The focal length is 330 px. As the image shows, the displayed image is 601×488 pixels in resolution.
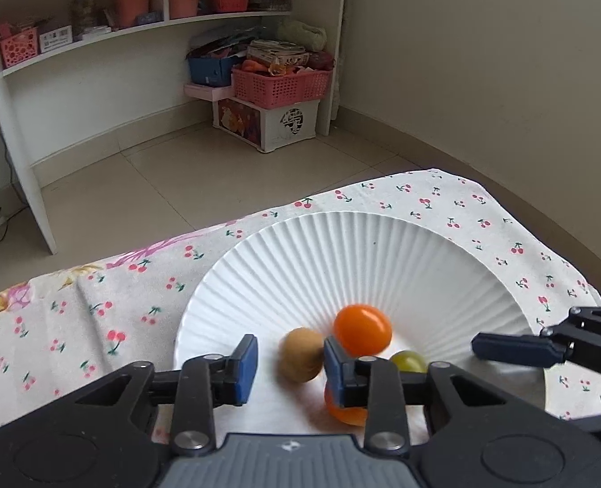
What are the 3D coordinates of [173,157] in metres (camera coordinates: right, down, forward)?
(-0.413, -0.289, 1.012)

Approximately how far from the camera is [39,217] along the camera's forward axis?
606 millimetres

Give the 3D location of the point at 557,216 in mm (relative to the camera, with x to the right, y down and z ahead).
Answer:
(765, -98, 771)

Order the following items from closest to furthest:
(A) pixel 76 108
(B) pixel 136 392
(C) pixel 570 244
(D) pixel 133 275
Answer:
(B) pixel 136 392 → (D) pixel 133 275 → (C) pixel 570 244 → (A) pixel 76 108

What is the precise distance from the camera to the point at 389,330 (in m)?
0.186

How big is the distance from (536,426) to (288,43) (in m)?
1.145

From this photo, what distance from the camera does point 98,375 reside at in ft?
0.539

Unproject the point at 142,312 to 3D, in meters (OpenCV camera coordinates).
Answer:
(-0.105, 0.044, 0.199)

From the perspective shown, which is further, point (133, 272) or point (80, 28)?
point (80, 28)

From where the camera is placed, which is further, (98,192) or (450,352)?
(98,192)

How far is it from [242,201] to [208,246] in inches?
24.68

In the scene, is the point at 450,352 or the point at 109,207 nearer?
the point at 450,352

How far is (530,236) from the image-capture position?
0.974ft

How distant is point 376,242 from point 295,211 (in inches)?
3.45

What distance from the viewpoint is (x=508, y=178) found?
853mm

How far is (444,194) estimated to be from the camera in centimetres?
34.2

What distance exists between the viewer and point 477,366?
0.573 feet

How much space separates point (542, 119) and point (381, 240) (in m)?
0.843

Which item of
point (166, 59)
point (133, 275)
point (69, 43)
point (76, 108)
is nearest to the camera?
point (133, 275)

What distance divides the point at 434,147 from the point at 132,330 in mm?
1051

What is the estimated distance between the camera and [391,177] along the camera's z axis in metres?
0.357

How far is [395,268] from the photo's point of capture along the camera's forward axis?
0.738 feet

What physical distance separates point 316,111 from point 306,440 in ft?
3.797
